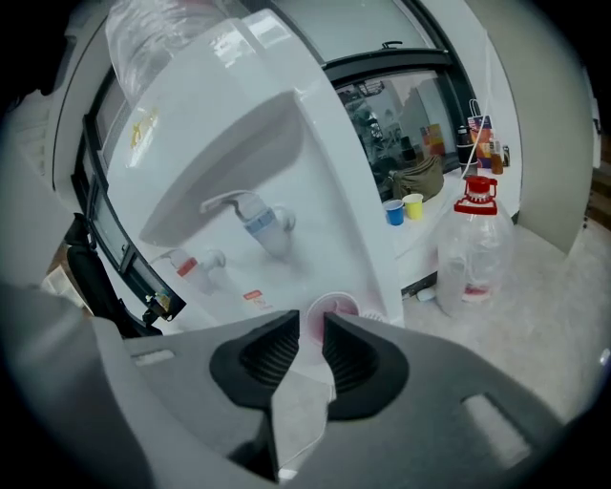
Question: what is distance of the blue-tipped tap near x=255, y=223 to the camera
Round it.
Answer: 10 cm

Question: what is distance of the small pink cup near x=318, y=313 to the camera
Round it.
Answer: 19 cm

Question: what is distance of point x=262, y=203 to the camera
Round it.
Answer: 10 cm

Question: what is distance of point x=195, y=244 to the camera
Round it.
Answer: 16 cm

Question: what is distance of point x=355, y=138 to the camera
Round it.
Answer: 9 cm

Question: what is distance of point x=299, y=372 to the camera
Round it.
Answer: 30 cm

